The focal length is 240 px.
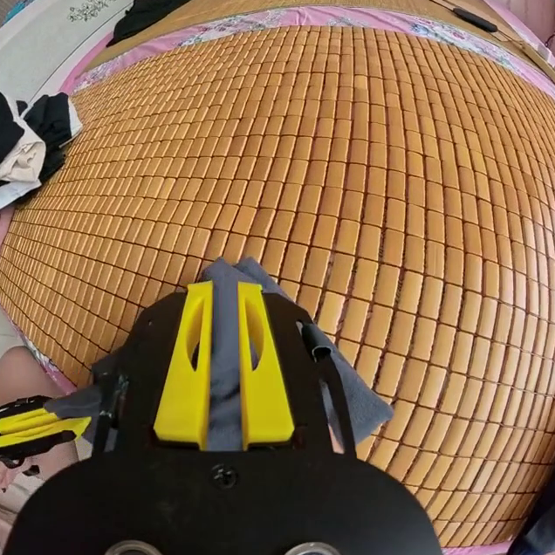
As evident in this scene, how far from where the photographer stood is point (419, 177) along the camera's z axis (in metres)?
0.253

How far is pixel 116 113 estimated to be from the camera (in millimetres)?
417

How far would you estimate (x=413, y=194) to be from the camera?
0.248 meters

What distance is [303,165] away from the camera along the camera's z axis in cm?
28.3

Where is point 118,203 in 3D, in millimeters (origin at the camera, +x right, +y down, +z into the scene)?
(-252, -124, 327)

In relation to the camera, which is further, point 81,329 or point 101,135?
point 101,135

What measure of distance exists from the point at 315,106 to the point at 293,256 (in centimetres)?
23.2

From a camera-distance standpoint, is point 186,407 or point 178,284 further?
point 178,284

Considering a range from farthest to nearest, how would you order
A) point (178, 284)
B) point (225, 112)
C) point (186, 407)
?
point (225, 112) → point (178, 284) → point (186, 407)

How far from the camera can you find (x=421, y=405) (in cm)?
19.4

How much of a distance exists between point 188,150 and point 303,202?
20.8 centimetres

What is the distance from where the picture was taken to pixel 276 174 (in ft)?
0.942

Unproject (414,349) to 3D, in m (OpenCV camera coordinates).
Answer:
(0.132, 0.065, 0.209)

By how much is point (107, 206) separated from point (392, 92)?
19.21 inches

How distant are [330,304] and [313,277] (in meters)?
0.031

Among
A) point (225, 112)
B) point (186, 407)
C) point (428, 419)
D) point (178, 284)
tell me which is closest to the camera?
point (186, 407)

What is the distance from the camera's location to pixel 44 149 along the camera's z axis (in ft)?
1.109

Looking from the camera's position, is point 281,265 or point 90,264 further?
point 90,264

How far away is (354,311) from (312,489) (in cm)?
19.7

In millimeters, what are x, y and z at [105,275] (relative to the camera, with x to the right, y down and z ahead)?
(-247, -5, 293)

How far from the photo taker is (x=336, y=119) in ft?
0.966

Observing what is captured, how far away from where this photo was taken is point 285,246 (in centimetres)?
25.7

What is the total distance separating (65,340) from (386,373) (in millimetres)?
437
